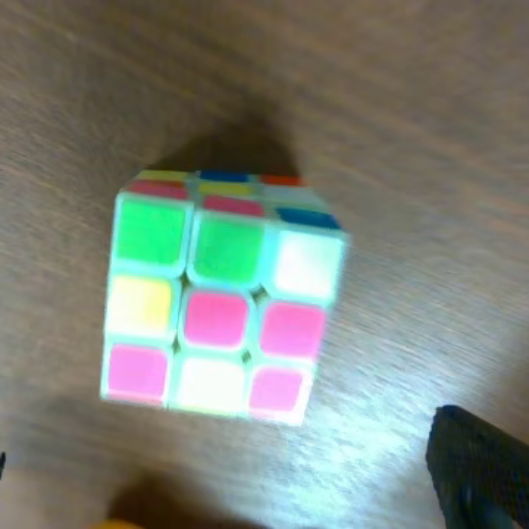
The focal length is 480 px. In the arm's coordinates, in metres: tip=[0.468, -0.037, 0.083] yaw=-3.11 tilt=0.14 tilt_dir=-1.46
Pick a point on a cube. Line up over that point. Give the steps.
Cube: pixel (228, 249)
Spot straight below the gripper: (217, 355)
Error right in the picture ≈ 0.003 m
Error up in the picture ≈ 0.030 m
Picture right, in the arm's axes = (cos(yaw), sin(yaw)) = (cos(-3.11), sin(-3.11)) = (-1.000, -0.032)
Picture up, in the arm's axes = (-sin(yaw), cos(yaw)) = (0.032, -1.000)
Move = error right * picture right + error up * picture up = 0.003 * (-1.000, -0.032) + 0.030 * (0.032, -1.000) = (-0.002, -0.030) m
Target = tip + move = (0.468, -0.037) + (-0.002, -0.030) = (0.466, -0.067) m
Length of the move = sqrt((-0.002)^2 + (-0.030)^2) = 0.030 m
Already lined up (within 0.02 m)? 0.030 >= 0.02, so no
